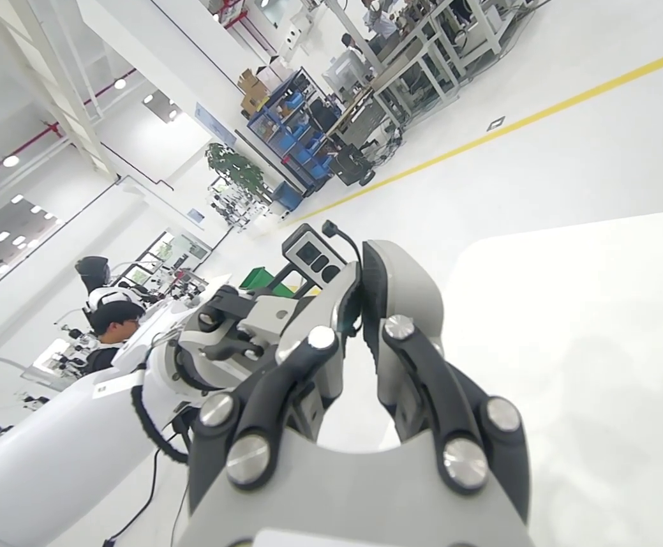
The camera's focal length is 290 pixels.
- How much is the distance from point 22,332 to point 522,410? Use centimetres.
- Roughly 780.7 centimetres
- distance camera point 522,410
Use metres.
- Roughly 0.294 metres
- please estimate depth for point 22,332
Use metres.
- Roughly 5.672 metres
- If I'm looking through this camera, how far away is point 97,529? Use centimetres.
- Roughly 278.2 centimetres
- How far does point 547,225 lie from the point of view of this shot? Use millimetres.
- Roughly 1214 millimetres
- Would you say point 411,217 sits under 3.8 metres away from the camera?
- Yes
